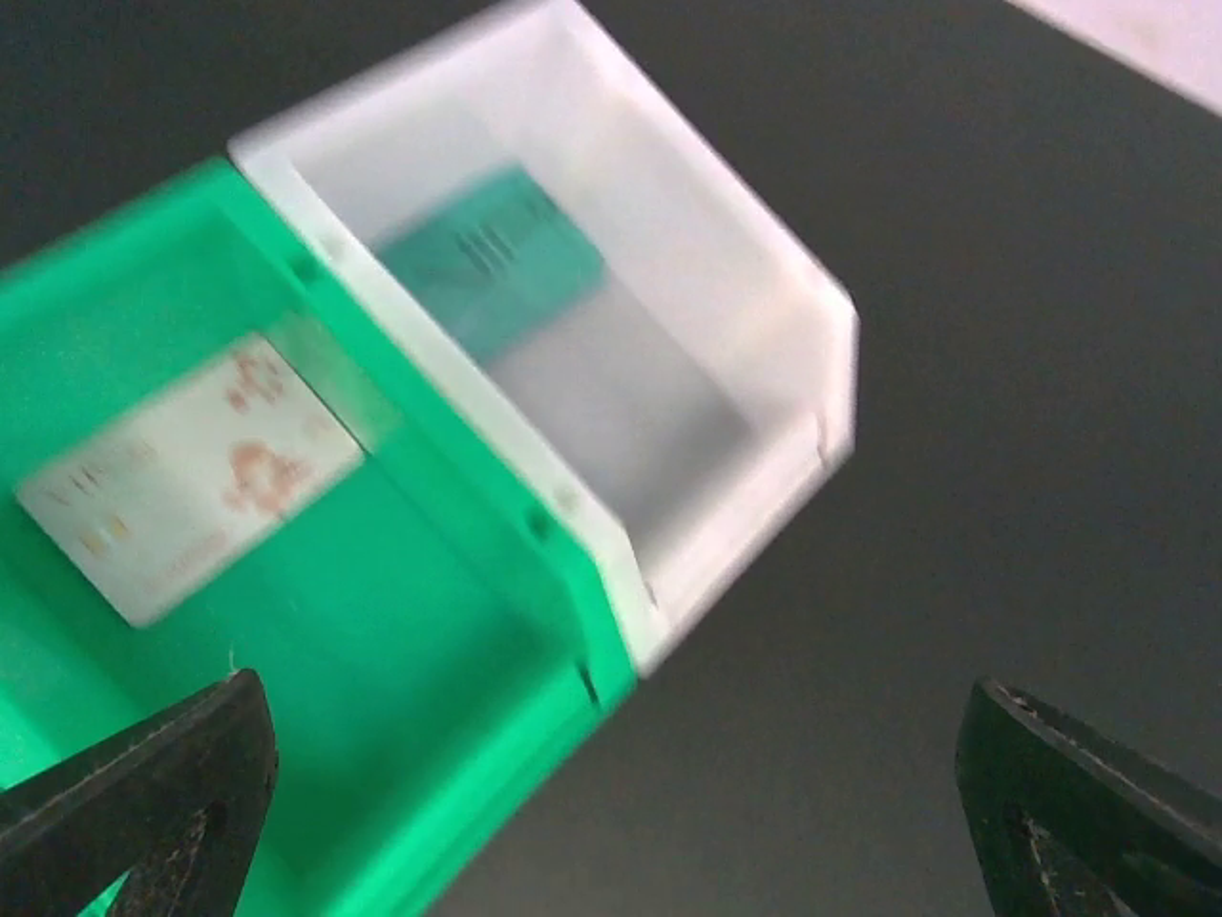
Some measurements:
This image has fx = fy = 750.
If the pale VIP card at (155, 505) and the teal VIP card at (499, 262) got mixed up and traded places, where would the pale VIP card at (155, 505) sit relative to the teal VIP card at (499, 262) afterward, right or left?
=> right
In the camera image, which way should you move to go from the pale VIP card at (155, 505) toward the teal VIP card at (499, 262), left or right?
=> right
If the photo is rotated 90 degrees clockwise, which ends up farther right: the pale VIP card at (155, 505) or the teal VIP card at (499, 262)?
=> the teal VIP card
